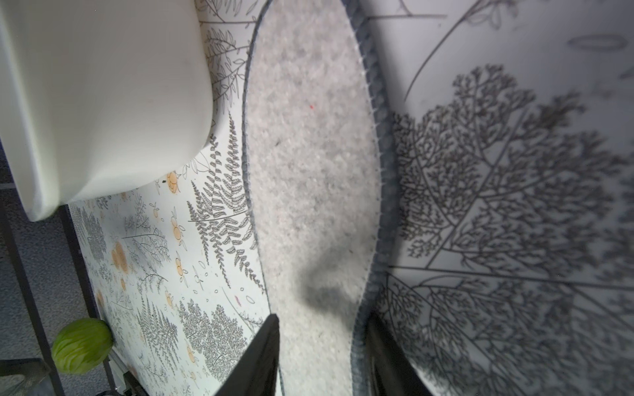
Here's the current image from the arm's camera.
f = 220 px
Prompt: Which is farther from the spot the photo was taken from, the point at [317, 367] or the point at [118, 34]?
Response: The point at [317, 367]

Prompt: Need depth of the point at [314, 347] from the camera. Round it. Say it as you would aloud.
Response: Four inches

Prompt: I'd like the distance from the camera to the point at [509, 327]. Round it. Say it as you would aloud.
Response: Three inches

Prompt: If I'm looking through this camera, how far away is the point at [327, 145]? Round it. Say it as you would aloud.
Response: Three inches

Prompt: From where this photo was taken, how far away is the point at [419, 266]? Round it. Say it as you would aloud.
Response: Three inches

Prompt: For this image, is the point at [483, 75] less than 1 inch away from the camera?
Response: Nope

